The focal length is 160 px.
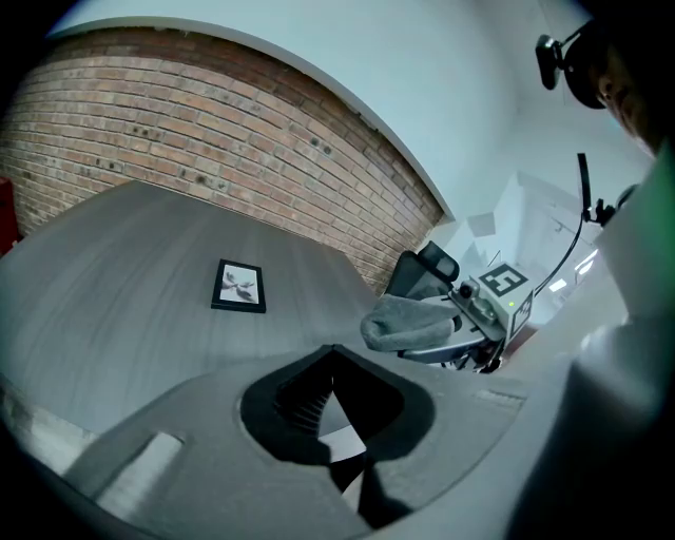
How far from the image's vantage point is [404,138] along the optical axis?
591mm

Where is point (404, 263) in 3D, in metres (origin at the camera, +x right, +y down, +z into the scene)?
(0.477, -0.038, 1.053)

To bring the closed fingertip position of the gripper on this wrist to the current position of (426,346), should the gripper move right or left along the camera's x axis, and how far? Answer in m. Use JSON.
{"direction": "right", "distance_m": 0.090}

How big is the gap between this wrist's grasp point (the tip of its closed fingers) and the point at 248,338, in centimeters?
24.9

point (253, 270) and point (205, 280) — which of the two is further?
point (253, 270)

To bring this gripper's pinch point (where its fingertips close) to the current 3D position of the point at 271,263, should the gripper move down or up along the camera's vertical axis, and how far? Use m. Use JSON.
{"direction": "up", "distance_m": 0.071}

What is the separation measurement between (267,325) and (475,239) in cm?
187.8

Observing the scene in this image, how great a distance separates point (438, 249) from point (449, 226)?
31.1cm

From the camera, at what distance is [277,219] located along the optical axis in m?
0.759

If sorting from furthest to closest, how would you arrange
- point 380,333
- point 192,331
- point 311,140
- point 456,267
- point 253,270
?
point 456,267, point 311,140, point 253,270, point 192,331, point 380,333

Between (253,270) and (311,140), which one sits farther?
(311,140)

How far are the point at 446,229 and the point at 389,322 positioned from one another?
1.379m

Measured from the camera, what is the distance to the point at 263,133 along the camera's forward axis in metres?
0.510

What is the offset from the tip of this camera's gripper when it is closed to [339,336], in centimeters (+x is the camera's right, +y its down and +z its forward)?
(0.1, 13.0, 29.6)

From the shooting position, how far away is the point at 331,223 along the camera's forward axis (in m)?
0.884

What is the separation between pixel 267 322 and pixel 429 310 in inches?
12.21

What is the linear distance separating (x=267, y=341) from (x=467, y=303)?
34.7 cm

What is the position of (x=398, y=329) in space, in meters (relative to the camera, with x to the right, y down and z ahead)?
(0.068, 0.067, 0.162)

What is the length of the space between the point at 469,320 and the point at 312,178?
79.0 centimetres

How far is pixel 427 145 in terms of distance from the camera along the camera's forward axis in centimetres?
63.7

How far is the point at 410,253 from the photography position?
3.448 ft

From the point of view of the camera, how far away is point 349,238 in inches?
39.09

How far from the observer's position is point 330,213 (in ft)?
2.784

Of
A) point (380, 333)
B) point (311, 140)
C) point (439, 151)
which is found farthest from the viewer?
point (439, 151)

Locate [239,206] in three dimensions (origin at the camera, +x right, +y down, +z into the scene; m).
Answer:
(-0.445, -0.291, 0.649)

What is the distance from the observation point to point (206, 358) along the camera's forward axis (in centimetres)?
19.4
